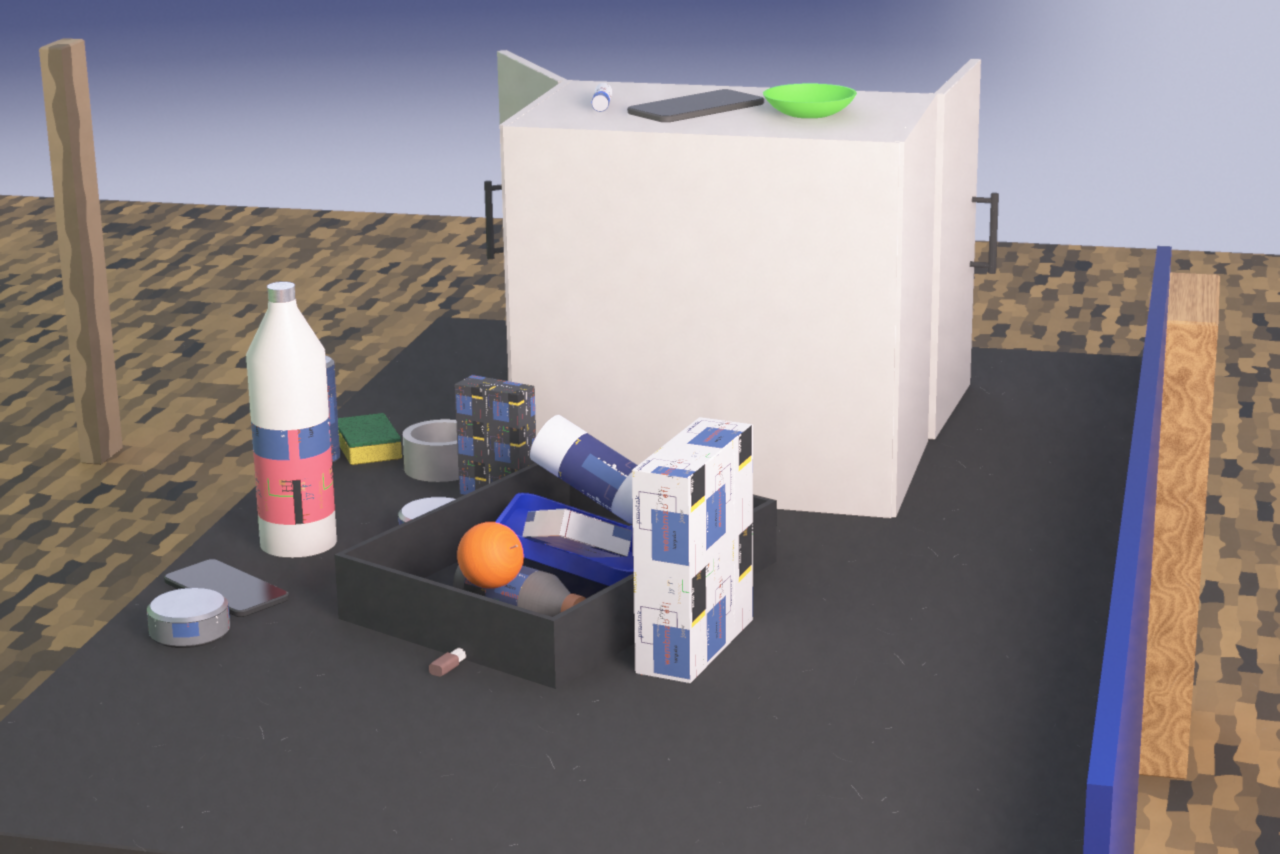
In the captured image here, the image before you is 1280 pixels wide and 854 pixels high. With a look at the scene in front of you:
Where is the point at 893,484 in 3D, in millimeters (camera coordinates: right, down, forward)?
(299, 68, 2791)

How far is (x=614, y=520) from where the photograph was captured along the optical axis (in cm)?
280.0

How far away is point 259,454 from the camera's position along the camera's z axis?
2689mm

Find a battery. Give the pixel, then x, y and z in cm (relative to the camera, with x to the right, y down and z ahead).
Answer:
(601, 97), at (-4.6, -39.3, 282.3)

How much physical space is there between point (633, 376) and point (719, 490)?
1.500 feet

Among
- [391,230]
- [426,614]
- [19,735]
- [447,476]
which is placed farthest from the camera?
[391,230]

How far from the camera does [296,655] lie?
246.6 cm

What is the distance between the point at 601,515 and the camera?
110.84 inches

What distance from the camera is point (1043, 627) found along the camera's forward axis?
250.4 cm

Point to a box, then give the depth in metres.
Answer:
(492, 429), 2.781 metres

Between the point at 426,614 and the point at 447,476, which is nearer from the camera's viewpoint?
the point at 426,614

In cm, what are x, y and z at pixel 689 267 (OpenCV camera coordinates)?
(5.8, -18.6, 276.2)

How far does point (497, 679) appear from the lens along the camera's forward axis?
2.405 m

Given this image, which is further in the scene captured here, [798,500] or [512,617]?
[798,500]

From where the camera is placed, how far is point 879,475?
9.147ft

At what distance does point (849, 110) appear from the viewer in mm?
2816

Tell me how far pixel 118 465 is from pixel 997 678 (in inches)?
133.44

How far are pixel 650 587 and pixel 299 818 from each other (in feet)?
1.440

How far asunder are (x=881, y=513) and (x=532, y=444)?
1.381ft
